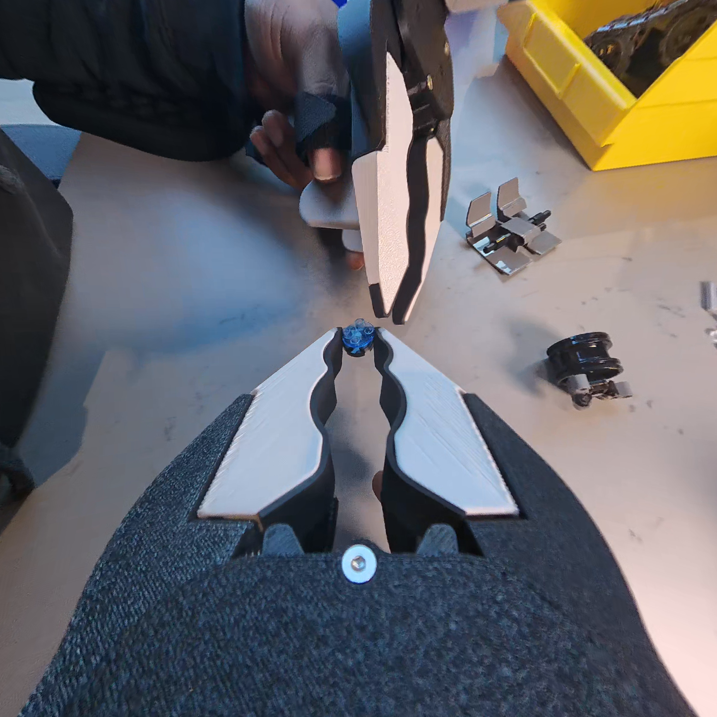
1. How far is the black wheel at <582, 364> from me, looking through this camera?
6.2 inches
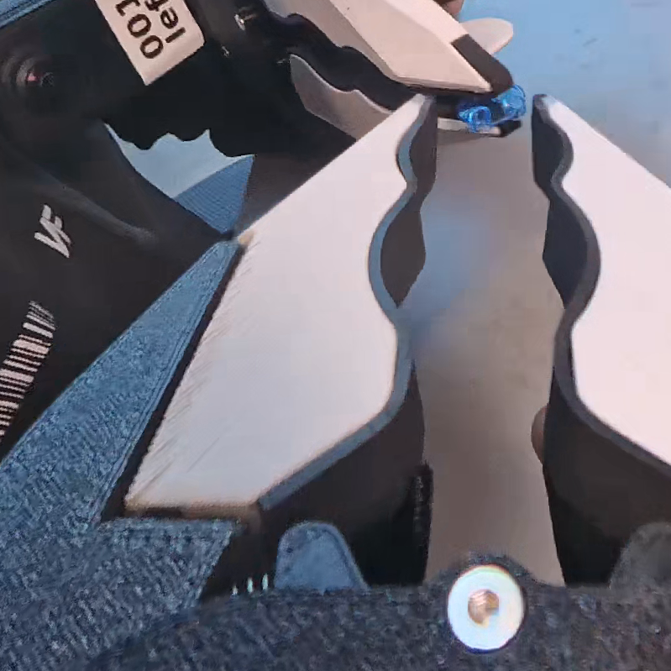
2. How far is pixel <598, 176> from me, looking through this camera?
3.8 inches
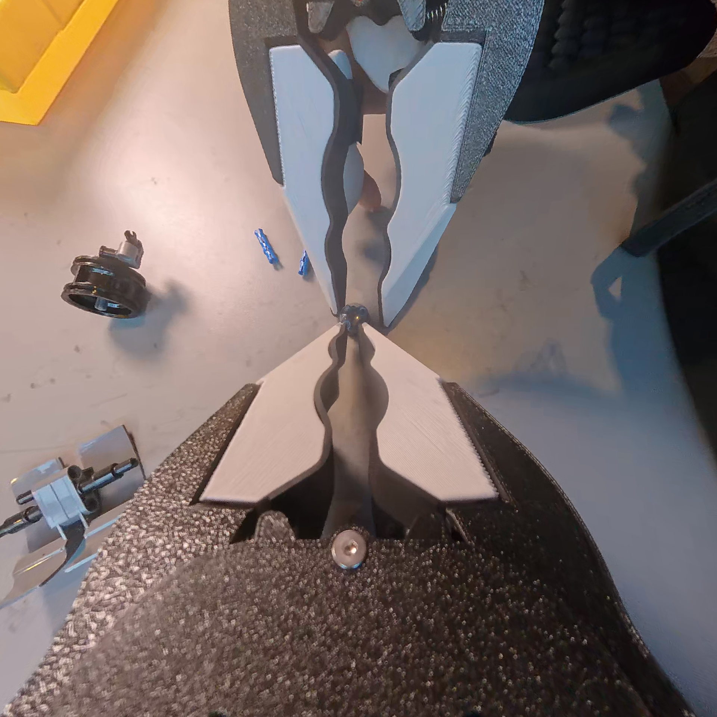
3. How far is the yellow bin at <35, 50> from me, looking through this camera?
7.4 inches
